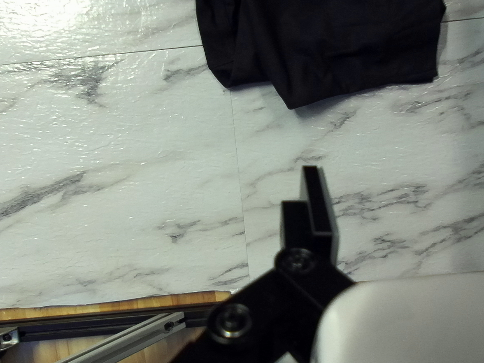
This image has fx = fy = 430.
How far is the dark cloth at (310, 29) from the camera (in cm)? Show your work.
Real span: about 24.7 cm
Endpoints: (199, 29), (439, 29)
Span in the image = 439 - 199 = 240 px
Depth = focal length * real span / span in the image = 430 * 24.7 / 240 = 44.3 cm
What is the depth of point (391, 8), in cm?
44.5
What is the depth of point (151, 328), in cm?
46.3
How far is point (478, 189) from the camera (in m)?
0.48
